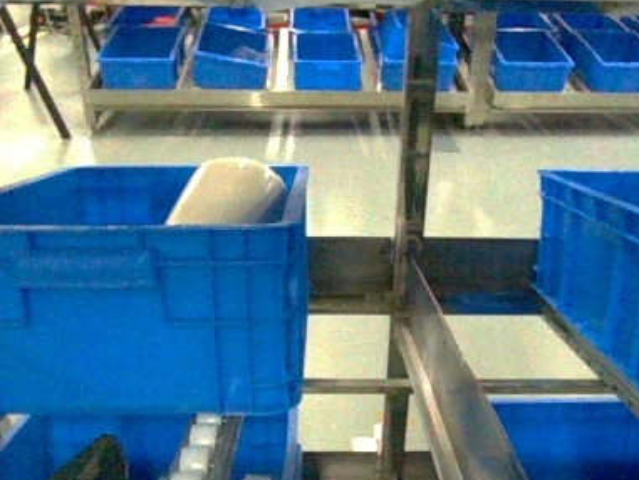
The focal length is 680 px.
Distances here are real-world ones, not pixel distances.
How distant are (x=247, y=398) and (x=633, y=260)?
36.8 centimetres

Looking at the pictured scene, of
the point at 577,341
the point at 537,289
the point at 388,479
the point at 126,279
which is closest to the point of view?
the point at 126,279

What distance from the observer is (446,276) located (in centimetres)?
94.5

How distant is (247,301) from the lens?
52.0 centimetres

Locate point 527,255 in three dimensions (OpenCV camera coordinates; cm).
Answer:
(28.6, 2.3, 92.2)

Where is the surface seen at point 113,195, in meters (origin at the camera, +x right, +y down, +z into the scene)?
(-0.278, -0.058, 0.947)

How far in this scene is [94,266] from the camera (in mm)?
511

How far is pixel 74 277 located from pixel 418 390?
1.083 ft

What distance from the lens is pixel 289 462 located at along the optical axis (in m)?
0.964

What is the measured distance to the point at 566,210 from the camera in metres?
0.830

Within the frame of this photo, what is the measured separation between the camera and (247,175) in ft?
2.827

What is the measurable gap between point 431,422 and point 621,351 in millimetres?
198

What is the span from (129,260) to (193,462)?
0.534ft

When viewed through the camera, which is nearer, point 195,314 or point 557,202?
point 195,314

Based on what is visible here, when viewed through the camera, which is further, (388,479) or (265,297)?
(388,479)

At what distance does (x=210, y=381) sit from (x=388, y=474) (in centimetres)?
68.6

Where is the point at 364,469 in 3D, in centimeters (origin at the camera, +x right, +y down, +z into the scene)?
(8.4, 42.0, 120.6)

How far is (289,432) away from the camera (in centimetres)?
104.1

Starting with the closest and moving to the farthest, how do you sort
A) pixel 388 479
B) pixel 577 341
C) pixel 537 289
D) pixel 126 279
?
pixel 126 279, pixel 577 341, pixel 537 289, pixel 388 479

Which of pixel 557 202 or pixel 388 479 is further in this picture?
pixel 388 479

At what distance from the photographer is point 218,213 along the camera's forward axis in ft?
2.644

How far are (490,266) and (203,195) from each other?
397 mm

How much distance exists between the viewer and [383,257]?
3.188ft
